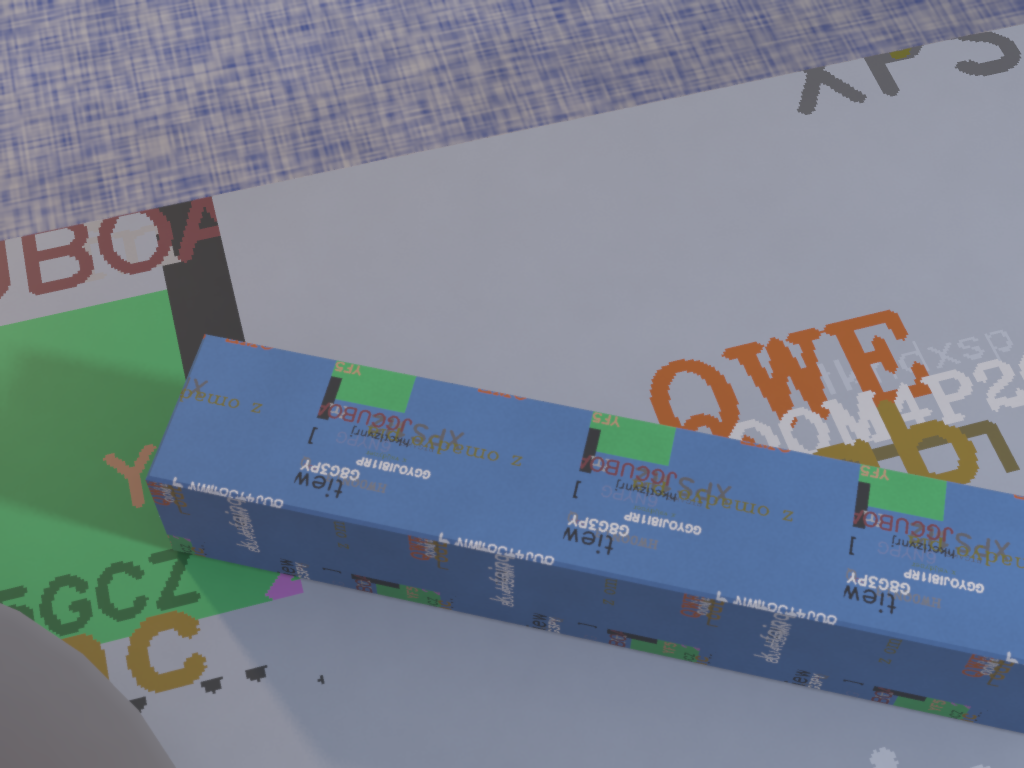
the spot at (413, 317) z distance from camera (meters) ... 0.417
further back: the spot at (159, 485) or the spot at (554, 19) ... spot at (554, 19)
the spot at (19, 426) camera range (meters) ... 0.399
